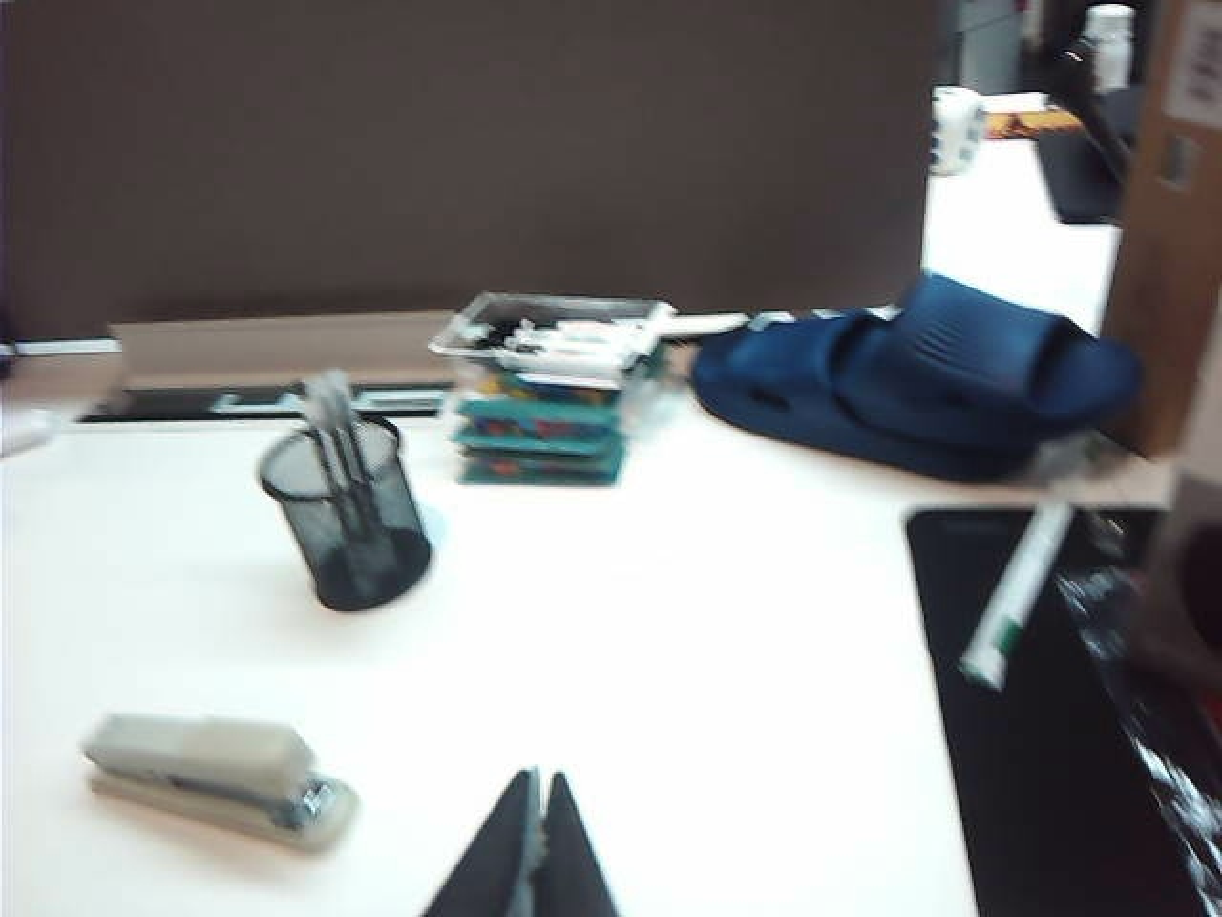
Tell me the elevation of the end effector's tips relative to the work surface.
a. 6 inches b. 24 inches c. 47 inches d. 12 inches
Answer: d. 12 inches
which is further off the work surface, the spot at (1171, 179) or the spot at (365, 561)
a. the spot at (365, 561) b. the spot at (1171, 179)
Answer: b. the spot at (1171, 179)
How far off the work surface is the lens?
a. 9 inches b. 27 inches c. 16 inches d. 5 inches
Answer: c. 16 inches
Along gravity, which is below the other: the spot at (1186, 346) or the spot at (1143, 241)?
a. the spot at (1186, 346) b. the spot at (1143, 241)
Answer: a. the spot at (1186, 346)
